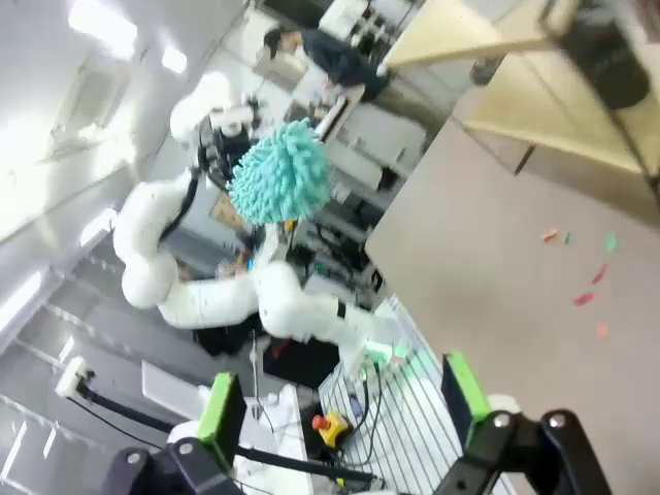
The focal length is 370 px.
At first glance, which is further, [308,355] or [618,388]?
[308,355]

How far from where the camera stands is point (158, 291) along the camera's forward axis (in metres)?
0.834

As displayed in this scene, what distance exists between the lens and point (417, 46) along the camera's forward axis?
441 millimetres

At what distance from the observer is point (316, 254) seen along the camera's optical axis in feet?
7.952

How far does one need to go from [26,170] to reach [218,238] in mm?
3076

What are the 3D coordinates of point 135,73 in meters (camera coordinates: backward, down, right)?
(-2.853, -1.700, -1.830)

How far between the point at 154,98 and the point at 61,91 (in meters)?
1.996

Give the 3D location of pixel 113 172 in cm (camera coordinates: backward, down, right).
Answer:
(-369.2, -94.6, -249.1)

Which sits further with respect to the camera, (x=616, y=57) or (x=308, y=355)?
(x=308, y=355)

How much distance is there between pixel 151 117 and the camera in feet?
12.897

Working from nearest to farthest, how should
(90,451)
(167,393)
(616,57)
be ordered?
1. (616,57)
2. (167,393)
3. (90,451)

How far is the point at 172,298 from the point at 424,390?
25.92 inches

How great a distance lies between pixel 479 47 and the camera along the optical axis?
29.7 cm

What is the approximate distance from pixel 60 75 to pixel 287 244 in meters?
1.946

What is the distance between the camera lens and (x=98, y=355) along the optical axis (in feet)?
9.181

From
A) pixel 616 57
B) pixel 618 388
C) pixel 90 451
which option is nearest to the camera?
pixel 616 57

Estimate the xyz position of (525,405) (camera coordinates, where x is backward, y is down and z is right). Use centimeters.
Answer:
(-44.0, 21.1, 27.3)

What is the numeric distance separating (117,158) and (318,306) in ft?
12.440

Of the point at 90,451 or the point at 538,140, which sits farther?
the point at 90,451

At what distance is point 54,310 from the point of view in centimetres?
270.7

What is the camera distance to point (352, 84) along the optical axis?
213.9 centimetres

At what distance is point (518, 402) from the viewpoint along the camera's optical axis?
1.486 feet

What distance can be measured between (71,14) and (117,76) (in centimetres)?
115.3
